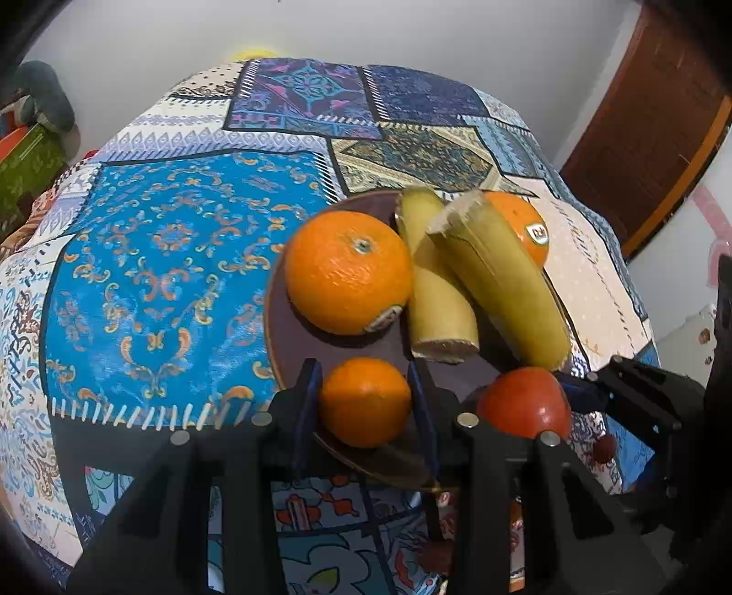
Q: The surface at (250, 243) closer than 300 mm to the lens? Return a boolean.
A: true
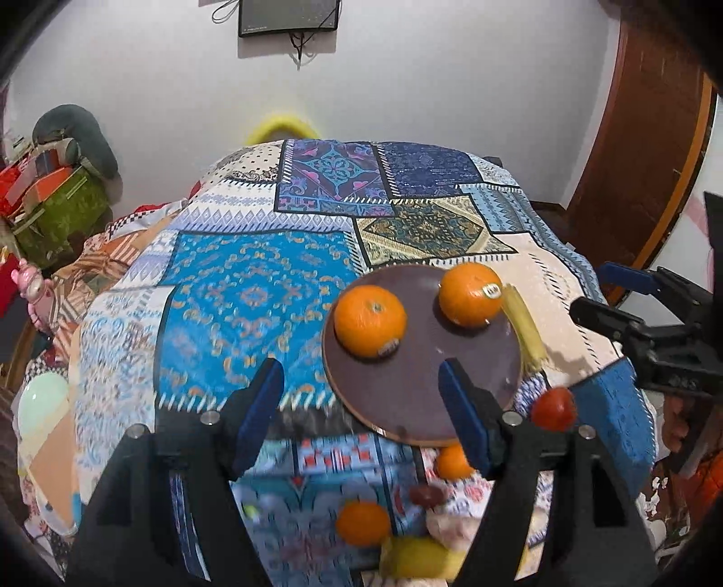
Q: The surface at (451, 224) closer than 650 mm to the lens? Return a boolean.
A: true
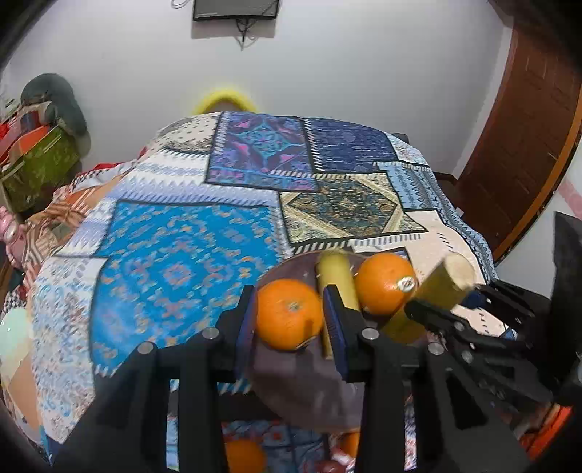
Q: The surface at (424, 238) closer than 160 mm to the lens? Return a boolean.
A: false
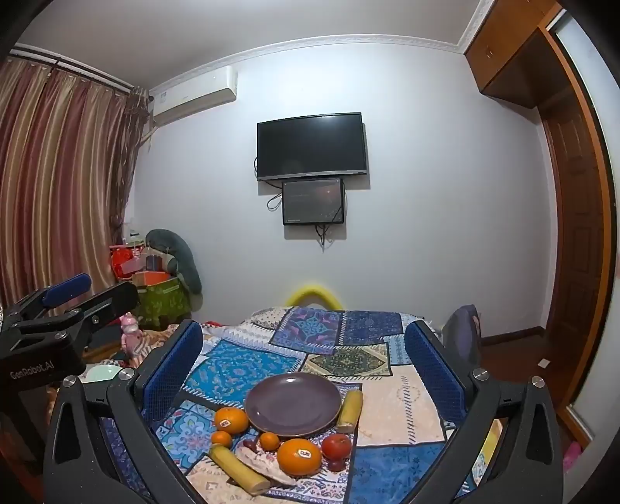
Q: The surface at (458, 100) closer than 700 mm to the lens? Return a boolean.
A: false
